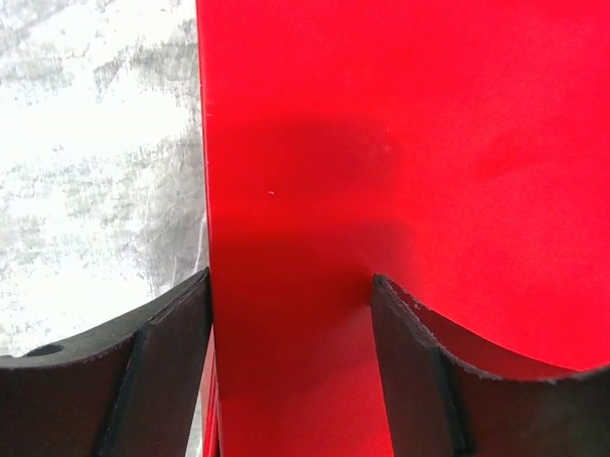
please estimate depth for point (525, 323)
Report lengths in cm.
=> 16.1 cm or so.
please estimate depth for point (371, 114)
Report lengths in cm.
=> 14.5 cm or so.
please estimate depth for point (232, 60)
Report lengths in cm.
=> 13.4 cm or so.
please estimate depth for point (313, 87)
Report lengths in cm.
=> 14.0 cm or so.
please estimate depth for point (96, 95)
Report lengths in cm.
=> 17.8 cm or so.
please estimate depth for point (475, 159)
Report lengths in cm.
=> 15.6 cm or so.
